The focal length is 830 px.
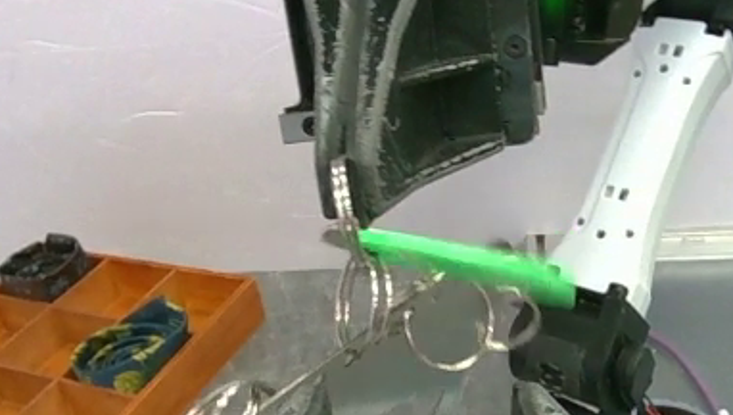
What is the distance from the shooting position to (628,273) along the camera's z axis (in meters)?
0.507

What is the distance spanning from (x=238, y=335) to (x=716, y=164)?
0.482 m

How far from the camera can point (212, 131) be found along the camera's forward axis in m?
0.858

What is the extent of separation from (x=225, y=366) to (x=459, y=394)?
0.717ft

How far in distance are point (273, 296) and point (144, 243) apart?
0.614ft

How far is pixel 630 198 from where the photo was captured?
1.705ft

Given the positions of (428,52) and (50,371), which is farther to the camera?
(50,371)

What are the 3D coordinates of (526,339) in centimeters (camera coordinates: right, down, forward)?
(10.1, 8.3, 51.0)

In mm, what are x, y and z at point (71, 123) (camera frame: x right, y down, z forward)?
(-297, -82, 880)

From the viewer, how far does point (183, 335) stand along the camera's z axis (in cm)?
70.3

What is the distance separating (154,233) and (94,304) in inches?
5.01

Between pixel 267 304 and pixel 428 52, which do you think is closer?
pixel 428 52

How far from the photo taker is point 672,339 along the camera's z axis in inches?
27.22

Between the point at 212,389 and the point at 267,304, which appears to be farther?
the point at 267,304

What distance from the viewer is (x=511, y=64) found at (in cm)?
23.2

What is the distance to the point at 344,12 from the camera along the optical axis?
192 mm

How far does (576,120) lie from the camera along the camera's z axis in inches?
31.27

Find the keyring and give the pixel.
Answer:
(449, 329)
